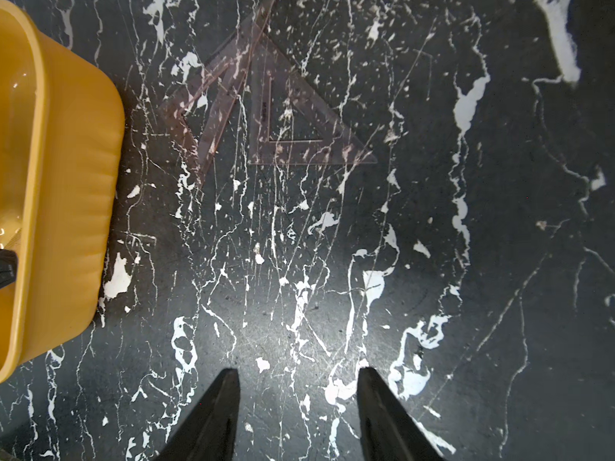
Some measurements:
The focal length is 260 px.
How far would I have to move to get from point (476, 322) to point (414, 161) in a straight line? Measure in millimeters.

98

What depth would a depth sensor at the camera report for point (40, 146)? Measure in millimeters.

152

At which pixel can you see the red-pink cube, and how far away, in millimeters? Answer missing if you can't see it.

missing

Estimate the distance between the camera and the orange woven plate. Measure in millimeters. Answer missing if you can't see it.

missing

